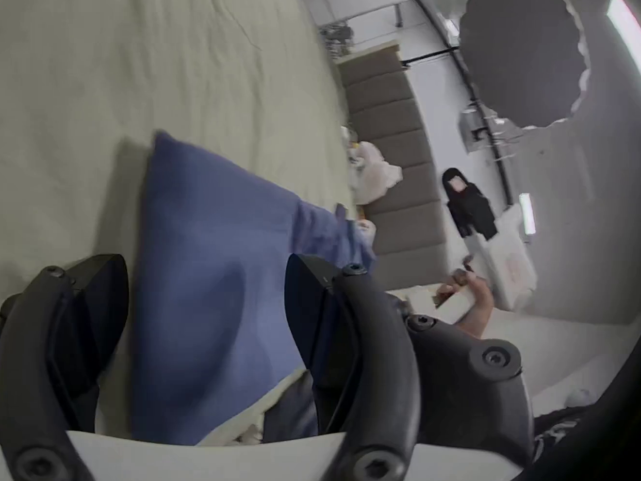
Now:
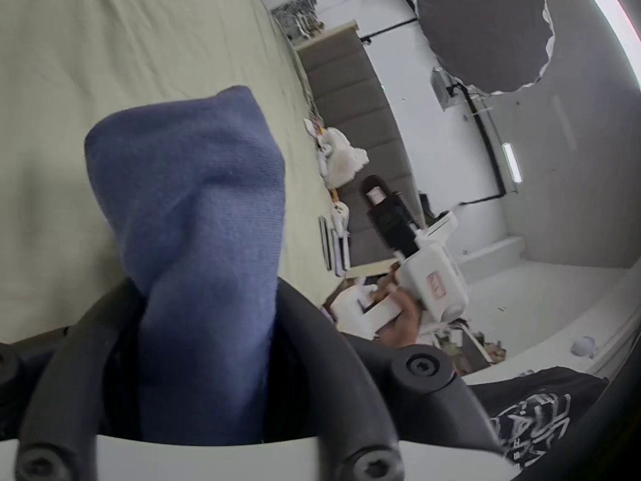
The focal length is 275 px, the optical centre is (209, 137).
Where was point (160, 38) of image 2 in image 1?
out of view
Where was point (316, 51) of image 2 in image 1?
[356, 66]
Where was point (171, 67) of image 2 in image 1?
out of view
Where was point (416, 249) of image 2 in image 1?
[488, 236]
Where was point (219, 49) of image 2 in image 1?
[274, 11]
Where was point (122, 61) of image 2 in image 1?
out of view
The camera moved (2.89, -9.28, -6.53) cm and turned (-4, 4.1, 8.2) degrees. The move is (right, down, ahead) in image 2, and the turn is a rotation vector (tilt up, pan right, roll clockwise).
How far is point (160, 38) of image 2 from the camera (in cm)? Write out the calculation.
In image 1: out of view, so can't triangulate
Estimated depth: about 32.2 cm
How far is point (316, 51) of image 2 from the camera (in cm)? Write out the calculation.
In image 1: (356, 66)
Lens distortion: too large to triangulate
Estimated depth: about 132.5 cm
